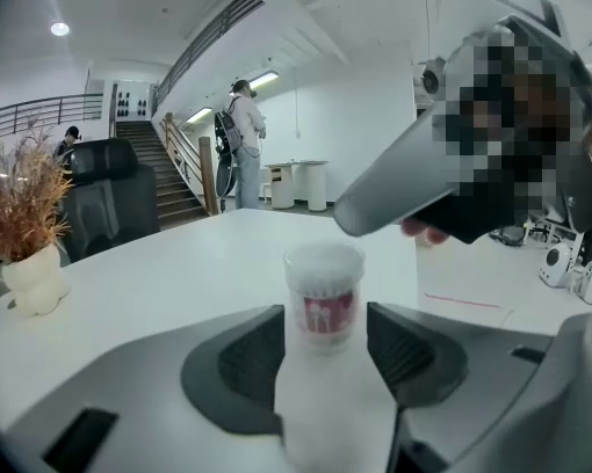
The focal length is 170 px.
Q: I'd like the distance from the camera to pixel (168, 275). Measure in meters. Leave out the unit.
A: 0.25
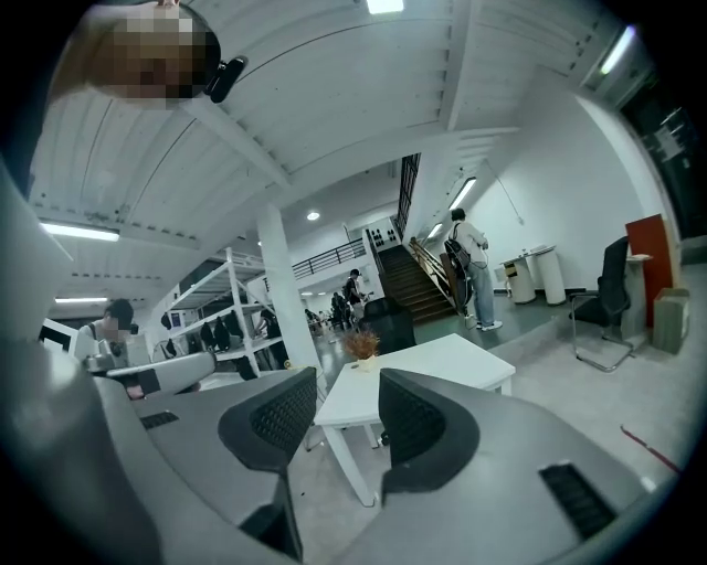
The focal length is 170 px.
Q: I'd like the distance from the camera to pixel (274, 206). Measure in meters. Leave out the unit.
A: 1.83
